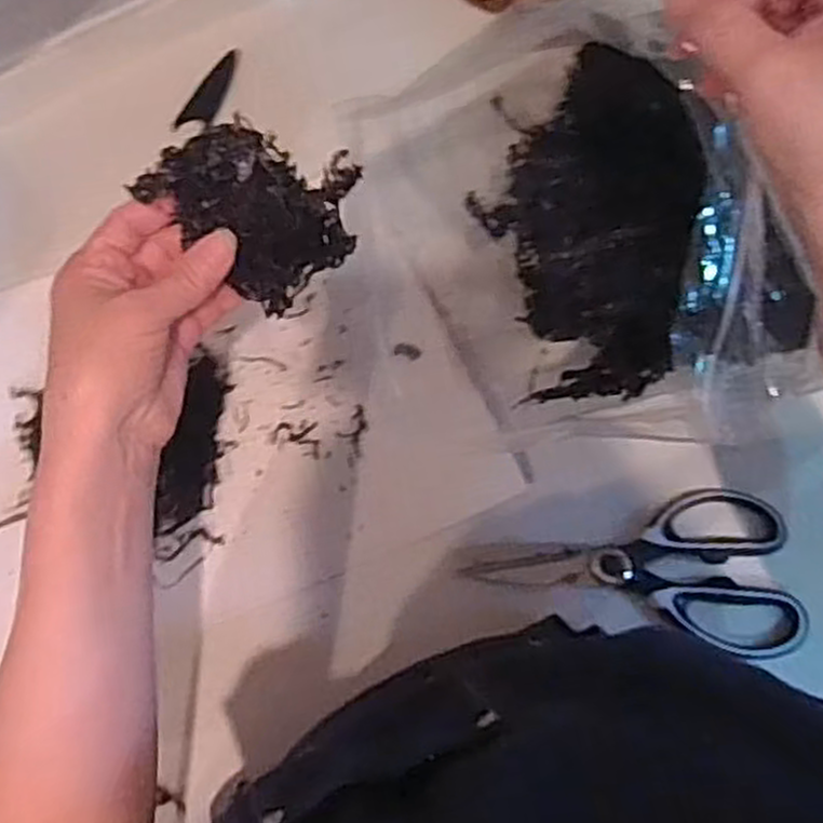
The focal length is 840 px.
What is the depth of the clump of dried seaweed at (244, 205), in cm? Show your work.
Endpoints: (192, 133), (339, 267)
True size ≈ 8.5 cm
Size in pixels = √((339 − 192)² + (267 − 133)²) = 199 px
Distance = focal length × true size ÷ size in pixels = 840 × 8.5 ÷ 199 = 35.9 cm
